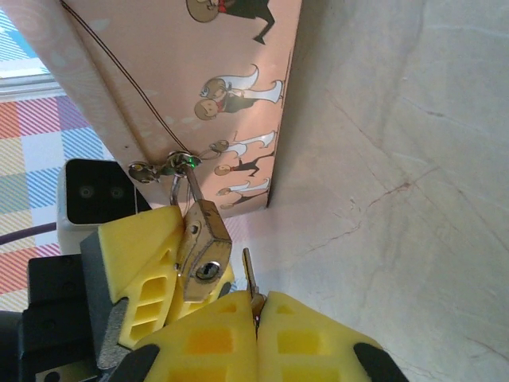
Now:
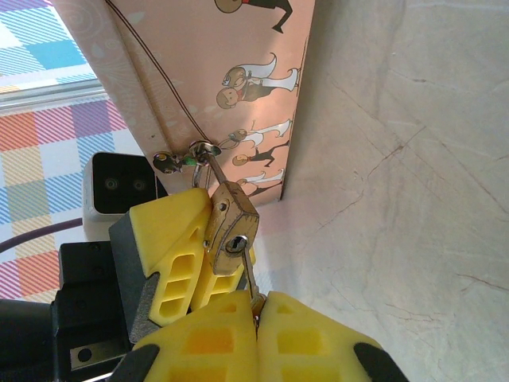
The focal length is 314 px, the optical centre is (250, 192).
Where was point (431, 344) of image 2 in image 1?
out of view
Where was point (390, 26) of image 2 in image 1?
[403, 47]
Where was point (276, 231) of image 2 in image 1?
[264, 243]
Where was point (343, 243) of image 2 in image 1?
[334, 272]
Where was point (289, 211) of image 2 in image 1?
[278, 225]
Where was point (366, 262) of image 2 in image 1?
[359, 297]
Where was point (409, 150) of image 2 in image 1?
[418, 189]
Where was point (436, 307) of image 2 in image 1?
[438, 366]
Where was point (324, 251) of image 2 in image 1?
[314, 275]
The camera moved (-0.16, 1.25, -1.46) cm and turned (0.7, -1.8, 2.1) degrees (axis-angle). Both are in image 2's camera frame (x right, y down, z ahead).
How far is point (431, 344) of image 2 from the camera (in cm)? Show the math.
Match in image 1: out of view, so can't triangulate
Estimated depth ≈ 11.5 cm
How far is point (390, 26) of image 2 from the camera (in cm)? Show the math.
Match in image 1: (403, 47)
Lens distortion: small
Corrected for the turn = (403, 47) rotated by (-0.7, 1.8, -2.1) degrees = (409, 44)
Disparity in x = 409 − 390 = 19 px
Pixels from centre = 409 − 250 = 159 px
Depth = (focal length × move right − pixels from centre × move ahead) ÷ disparity = (314 × (-0.16) − 159 × (-1.46)) ÷ 19 = (-50.24 − (-232.14)) ÷ 19 = 181.9 ÷ 19 = 9.6 cm
